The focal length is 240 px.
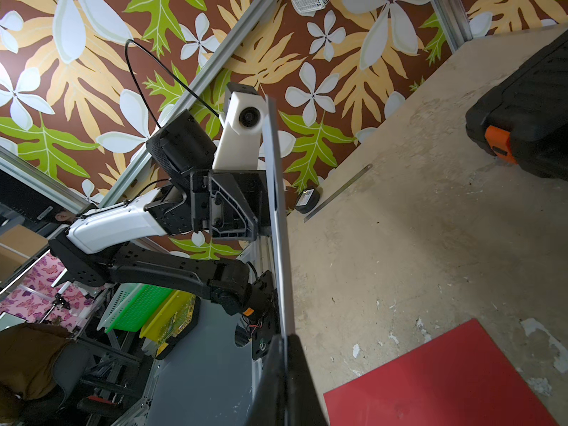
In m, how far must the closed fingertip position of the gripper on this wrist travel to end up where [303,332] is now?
0.385

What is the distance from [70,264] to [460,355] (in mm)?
608

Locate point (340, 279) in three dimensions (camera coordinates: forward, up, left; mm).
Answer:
(453, -117, -106)

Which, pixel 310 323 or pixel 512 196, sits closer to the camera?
pixel 512 196

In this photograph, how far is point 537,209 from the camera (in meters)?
0.290

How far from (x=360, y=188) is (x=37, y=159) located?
82.2 centimetres

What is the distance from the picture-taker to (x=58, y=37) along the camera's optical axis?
51.4 centimetres

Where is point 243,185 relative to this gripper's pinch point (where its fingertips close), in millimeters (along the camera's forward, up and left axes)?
(171, 79, 45)

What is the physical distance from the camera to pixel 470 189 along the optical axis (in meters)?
0.368

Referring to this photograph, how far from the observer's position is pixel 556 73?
287 mm

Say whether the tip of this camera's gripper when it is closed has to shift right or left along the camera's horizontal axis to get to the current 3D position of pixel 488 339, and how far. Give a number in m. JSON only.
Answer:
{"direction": "right", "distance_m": 0.218}

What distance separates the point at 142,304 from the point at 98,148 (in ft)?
1.662

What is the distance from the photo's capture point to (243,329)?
549 mm

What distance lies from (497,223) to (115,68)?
0.787 metres

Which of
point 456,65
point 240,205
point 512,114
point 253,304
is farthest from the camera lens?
point 456,65

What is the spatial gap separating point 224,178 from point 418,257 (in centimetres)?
30.6

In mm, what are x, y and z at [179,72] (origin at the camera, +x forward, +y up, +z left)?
(578, 317, 254)

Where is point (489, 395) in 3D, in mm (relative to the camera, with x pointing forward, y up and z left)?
(233, -165, -199)

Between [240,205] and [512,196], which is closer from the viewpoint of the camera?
[240,205]

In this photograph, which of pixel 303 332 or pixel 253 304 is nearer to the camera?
pixel 303 332

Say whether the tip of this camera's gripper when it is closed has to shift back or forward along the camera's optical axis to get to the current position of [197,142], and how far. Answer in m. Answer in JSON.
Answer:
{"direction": "forward", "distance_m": 0.206}

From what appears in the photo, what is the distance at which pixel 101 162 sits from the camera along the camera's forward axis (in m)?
0.640

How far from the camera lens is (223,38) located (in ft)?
1.843

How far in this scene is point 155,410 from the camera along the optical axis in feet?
2.148

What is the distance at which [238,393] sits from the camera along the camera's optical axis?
471 mm

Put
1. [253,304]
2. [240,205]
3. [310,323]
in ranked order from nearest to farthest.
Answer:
[240,205], [310,323], [253,304]

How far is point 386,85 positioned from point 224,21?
17.77 inches
